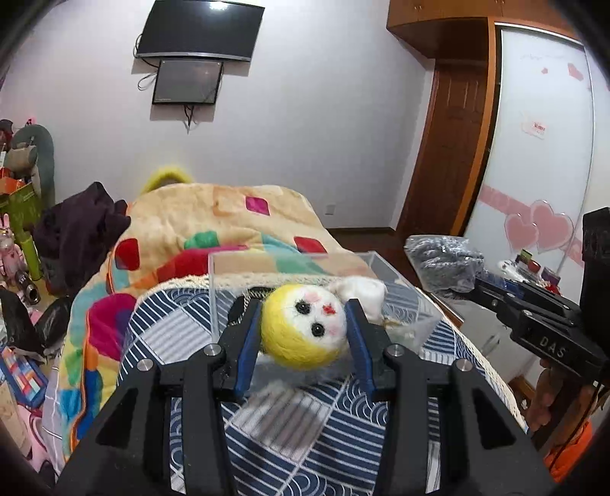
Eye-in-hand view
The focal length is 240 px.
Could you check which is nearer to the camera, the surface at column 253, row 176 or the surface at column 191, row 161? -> the surface at column 191, row 161
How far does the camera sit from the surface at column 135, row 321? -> 9.2 inches
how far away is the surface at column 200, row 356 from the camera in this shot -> 3.0 inches
